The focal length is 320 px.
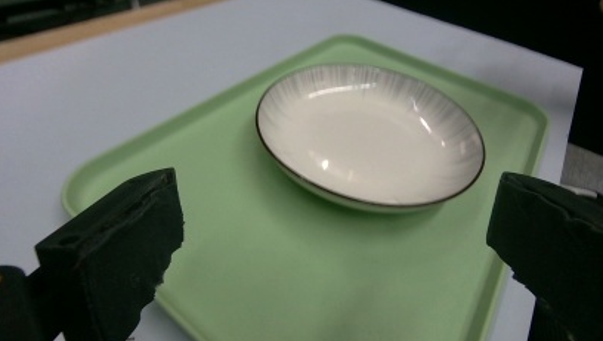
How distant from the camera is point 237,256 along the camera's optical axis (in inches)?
7.91

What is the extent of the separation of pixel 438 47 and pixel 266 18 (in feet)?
0.828

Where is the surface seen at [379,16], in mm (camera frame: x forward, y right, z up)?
(522, 127, 251)

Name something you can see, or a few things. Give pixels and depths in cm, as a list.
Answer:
- green tray [287, 288]: 18.9 cm

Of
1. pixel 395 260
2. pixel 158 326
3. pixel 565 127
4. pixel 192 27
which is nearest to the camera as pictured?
pixel 158 326

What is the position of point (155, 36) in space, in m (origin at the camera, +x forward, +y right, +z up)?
(0.404, -0.183, 0.169)

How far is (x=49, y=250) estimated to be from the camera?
53 millimetres

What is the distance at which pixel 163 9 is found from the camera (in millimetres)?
498

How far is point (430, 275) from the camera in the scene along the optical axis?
8.00 inches

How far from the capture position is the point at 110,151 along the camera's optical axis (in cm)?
23.8

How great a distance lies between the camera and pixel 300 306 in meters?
0.182

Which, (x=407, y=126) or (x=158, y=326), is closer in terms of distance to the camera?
(x=158, y=326)

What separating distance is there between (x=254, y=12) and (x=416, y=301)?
0.460 meters

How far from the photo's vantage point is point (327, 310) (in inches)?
7.15

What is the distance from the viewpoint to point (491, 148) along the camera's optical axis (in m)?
0.301

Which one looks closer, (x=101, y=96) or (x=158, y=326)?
(x=158, y=326)

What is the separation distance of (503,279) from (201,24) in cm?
44.8

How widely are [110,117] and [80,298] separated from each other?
27.5 centimetres
